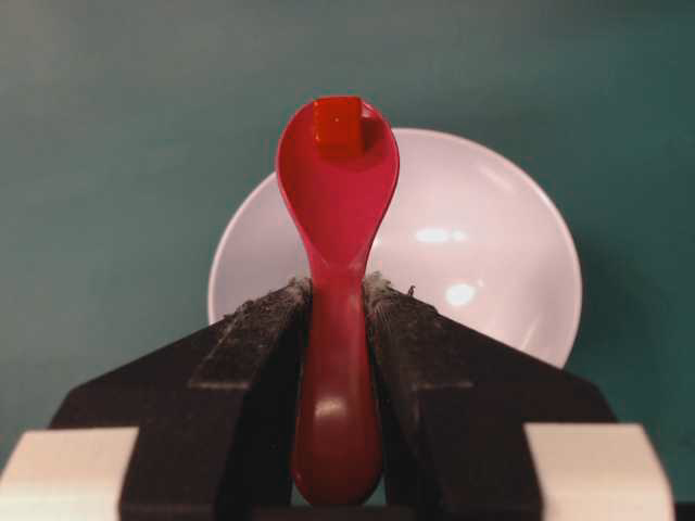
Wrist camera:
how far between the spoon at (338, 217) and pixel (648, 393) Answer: 226 mm
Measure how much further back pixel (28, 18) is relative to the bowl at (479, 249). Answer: 164 mm
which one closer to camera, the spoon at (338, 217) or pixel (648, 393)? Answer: The spoon at (338, 217)
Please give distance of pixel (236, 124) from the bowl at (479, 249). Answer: 179 mm
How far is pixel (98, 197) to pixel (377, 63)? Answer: 190 mm
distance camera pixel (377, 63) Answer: 445 mm
